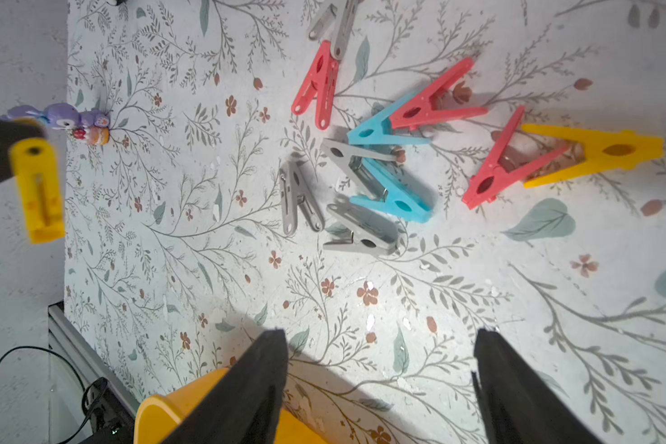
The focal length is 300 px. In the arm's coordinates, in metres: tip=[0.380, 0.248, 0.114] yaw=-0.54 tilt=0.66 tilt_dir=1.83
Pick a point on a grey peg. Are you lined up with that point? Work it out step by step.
Grey peg: at (369, 242)
Where the gripper would land if lowered vertically: (462, 266)
Gap right in the picture ~ -0.059 m
Gap up in the picture ~ 0.009 m
Picture right, in the arm's axes = (cos(yaw), sin(yaw)) = (cos(-0.54), sin(-0.54)) = (0.858, -0.514)
Picture up, in the arm's axes = (-sin(yaw), cos(yaw)) = (0.514, 0.858)
Move = gap right * picture right + gap up * picture up = -0.059 * (0.858, -0.514) + 0.009 * (0.514, 0.858) = (-0.046, 0.038) m
New position = tip + move = (0.380, 0.248) + (-0.046, 0.038) = (0.334, 0.286) m
Length of the move = sqrt((-0.046)**2 + 0.038**2) = 0.060 m
Lined up (within 0.02 m)? 0.060 >= 0.02, so no
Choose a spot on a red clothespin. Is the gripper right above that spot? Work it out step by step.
Red clothespin: at (492, 179)
Where the gripper would land if lowered vertically: (462, 266)
Gap right in the picture ~ 0.019 m
Gap up in the picture ~ 0.049 m
Picture right, in the arm's axes = (cos(yaw), sin(yaw)) = (cos(-0.54), sin(-0.54)) = (0.858, -0.514)
Picture up, in the arm's axes = (-sin(yaw), cos(yaw)) = (0.514, 0.858)
Move = gap right * picture right + gap up * picture up = 0.019 * (0.858, -0.514) + 0.049 * (0.514, 0.858) = (0.041, 0.032) m
New position = tip + move = (0.380, 0.248) + (0.041, 0.032) = (0.421, 0.280) m
Length of the move = sqrt(0.041**2 + 0.032**2) = 0.052 m
Lined up (within 0.02 m)? 0.052 >= 0.02, so no
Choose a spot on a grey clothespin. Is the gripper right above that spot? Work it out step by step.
Grey clothespin: at (297, 197)
Where the gripper would land if lowered vertically: (462, 266)
Gap right in the picture ~ -0.122 m
Gap up in the picture ~ 0.034 m
Picture right, in the arm's axes = (cos(yaw), sin(yaw)) = (cos(-0.54), sin(-0.54)) = (0.858, -0.514)
Picture up, in the arm's axes = (-sin(yaw), cos(yaw)) = (0.514, 0.858)
Move = gap right * picture right + gap up * picture up = -0.122 * (0.858, -0.514) + 0.034 * (0.514, 0.858) = (-0.087, 0.092) m
New position = tip + move = (0.380, 0.248) + (-0.087, 0.092) = (0.293, 0.340) m
Length of the move = sqrt((-0.087)**2 + 0.092**2) = 0.127 m
Lined up (within 0.02 m)? 0.127 >= 0.02, so no
